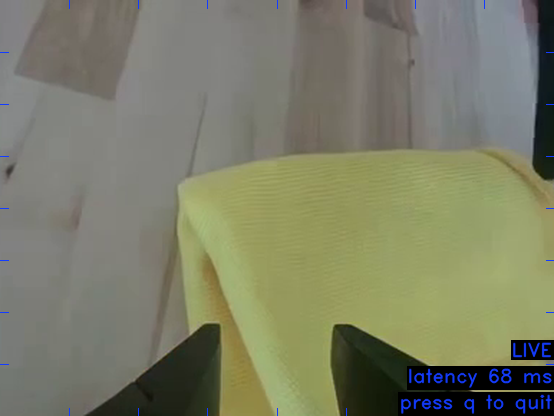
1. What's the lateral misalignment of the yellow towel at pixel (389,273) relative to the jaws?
Right 0.060 metres.
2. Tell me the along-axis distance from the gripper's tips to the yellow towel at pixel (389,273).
Roughly 0.099 metres.
